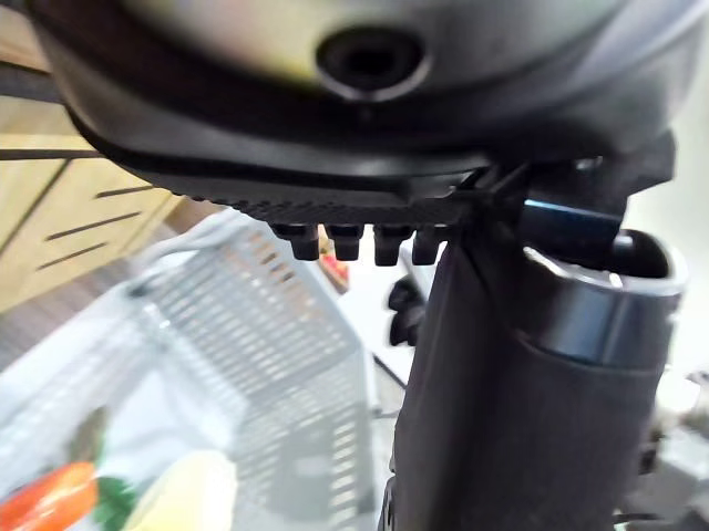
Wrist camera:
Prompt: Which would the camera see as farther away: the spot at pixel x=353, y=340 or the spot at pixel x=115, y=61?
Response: the spot at pixel x=353, y=340

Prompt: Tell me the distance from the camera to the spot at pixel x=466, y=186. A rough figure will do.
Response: ~6 cm

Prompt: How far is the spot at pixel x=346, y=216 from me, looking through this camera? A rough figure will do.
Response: ~7 cm

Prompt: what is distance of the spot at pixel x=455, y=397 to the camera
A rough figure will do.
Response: ~6 cm

